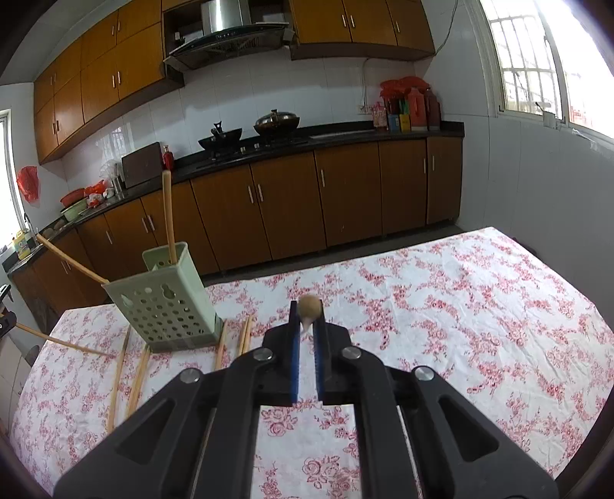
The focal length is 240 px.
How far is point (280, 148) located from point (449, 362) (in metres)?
1.333

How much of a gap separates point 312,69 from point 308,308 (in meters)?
2.019

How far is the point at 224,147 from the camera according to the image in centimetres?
138.2

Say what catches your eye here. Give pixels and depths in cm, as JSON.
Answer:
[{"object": "pale green perforated utensil holder", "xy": [164, 303], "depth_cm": 25.4}]

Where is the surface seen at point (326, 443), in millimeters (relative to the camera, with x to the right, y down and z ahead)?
(20, 189, 172)

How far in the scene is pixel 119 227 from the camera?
1.262 m

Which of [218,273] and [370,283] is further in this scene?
[218,273]

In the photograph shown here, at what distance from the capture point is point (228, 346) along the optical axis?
0.993ft

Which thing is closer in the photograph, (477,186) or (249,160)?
(249,160)

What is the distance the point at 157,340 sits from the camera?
28.4 centimetres

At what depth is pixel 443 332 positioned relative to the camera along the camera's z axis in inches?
10.40

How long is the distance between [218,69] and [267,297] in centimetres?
190.7

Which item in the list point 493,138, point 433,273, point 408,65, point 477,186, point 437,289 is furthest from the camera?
point 408,65

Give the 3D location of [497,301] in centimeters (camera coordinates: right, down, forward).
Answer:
(30.3, 8.1, 27.7)

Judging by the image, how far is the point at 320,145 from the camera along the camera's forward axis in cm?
127.7

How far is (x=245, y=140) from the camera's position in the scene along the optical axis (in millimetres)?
1614

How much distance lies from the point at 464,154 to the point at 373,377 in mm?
1936

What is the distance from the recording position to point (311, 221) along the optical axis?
1.499m
